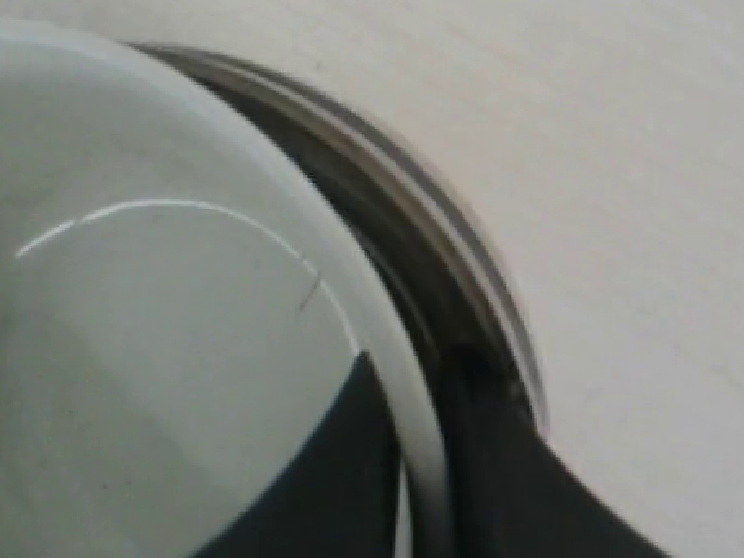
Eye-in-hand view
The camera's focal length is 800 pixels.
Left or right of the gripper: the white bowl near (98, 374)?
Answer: Relative to my fingers, the white bowl near (98, 374) is on my left.
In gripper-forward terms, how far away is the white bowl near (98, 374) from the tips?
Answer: Ignoring sideways offset, the white bowl near (98, 374) is ahead of the fingertips along the gripper's axis by 0.036 m.
